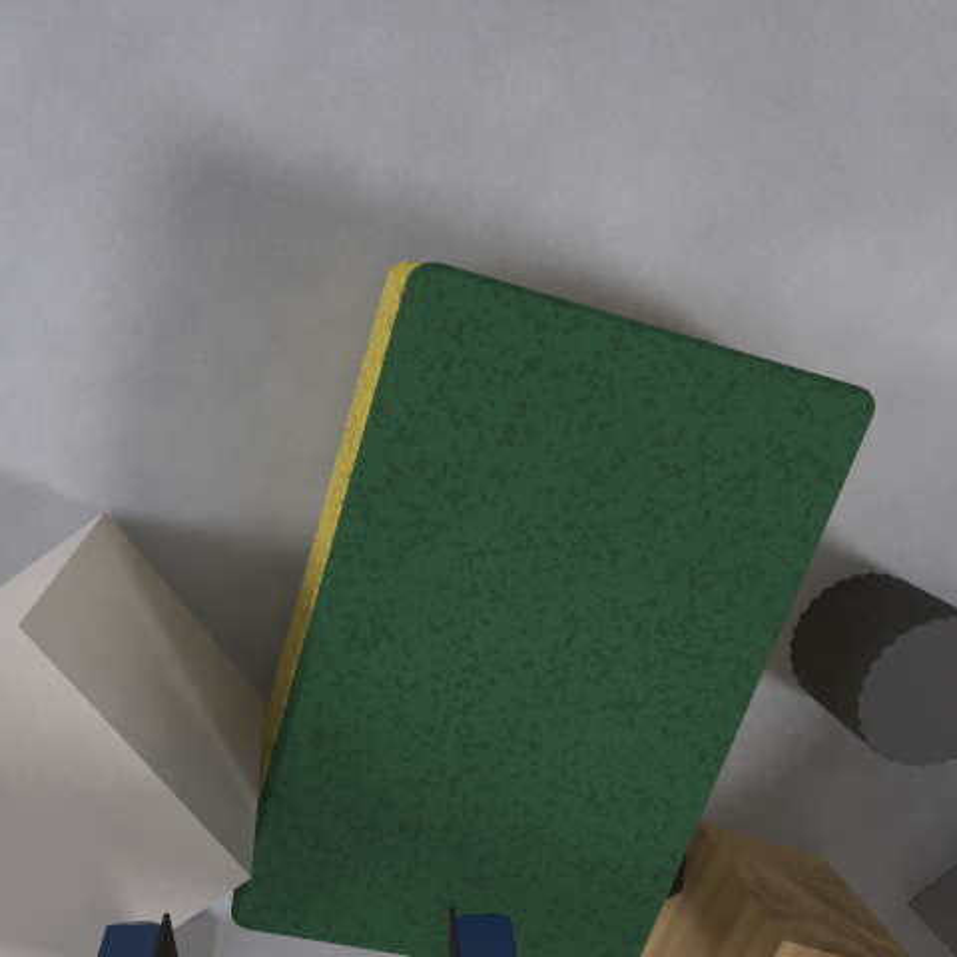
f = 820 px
Taken left-right from the claw, pixel (x=387, y=603) is located 1.0 cm right.
Along the gripper's pointing direction, the sponge at (x=531, y=619) lies ahead of the fingertips by 3.2 cm.
The move that takes the tool tip to the cube at (x=30, y=772), in its own frame, is 3.7 cm left, 2.3 cm up and 1.0 cm forward.
The left-right offset of the sponge at (x=531, y=619) with respect to the end effector is 3.2 cm right.
In camera coordinates, the cap has a depth of 14.5 cm.
Along its own axes, the gripper should go toward pixel (x=258, y=347) by 1.2 cm left and 6.2 cm up.
Ignoring sideways offset, pixel (x=387, y=603) is ahead of the fingertips along the approach axis by 3.1 cm.
To point right at the cap, I need to shift 10.2 cm right and 1.1 cm up.
